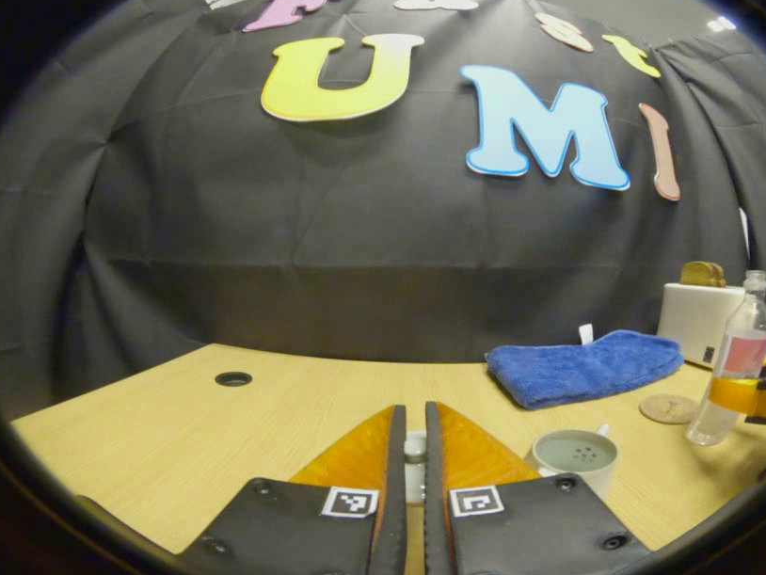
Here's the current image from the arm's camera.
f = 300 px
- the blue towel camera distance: 36 cm
